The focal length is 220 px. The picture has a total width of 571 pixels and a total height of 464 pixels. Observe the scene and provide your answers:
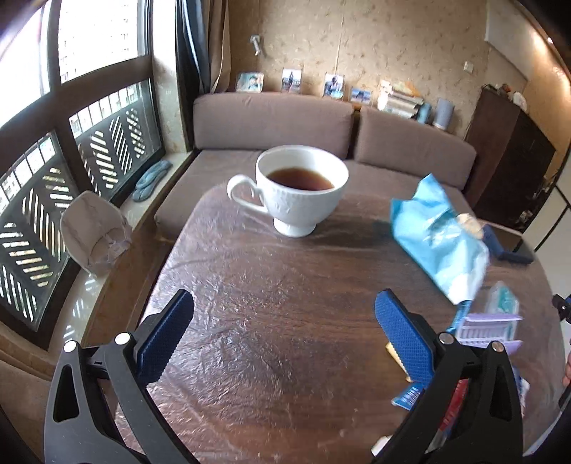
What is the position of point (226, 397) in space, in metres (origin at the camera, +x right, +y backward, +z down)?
(-0.039, -0.116, 0.112)

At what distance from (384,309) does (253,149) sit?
4.196 ft

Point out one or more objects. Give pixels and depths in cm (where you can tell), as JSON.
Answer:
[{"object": "table", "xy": [286, 286], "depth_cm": 18.2}, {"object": "cup", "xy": [302, 189]}]

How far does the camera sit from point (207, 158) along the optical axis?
3.887 feet

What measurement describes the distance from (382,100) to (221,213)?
1389mm

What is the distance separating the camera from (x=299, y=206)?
0.17 m

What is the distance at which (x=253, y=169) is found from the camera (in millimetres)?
1101

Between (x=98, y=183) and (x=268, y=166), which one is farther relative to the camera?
(x=98, y=183)

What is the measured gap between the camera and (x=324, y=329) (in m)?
0.16

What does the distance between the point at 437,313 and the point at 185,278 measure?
240 mm

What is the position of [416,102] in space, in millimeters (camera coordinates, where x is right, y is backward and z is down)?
(846, -1020, -829)

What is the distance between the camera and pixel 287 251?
20.8 cm

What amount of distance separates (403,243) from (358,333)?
110mm

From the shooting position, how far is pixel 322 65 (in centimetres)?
106.4

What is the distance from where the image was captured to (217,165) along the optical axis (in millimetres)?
1127

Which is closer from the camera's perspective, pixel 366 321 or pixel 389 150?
pixel 366 321

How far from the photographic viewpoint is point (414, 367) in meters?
0.06

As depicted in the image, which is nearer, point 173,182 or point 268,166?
point 268,166
